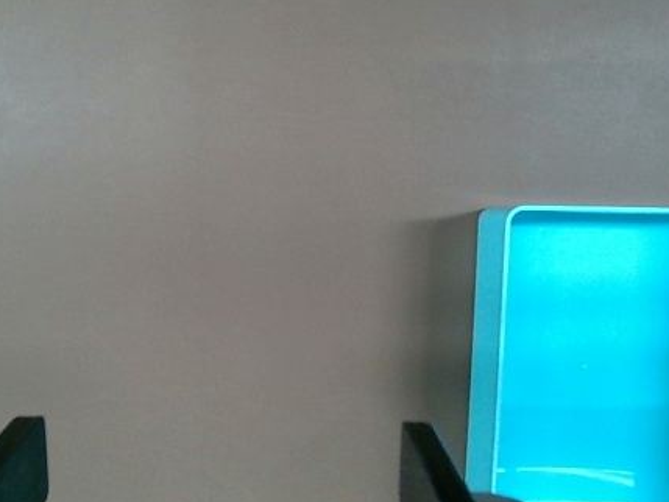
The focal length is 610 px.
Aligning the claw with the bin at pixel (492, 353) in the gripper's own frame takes 20.6 cm to the right and 10.2 cm down.
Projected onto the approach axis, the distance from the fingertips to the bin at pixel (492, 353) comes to 34.4 cm.
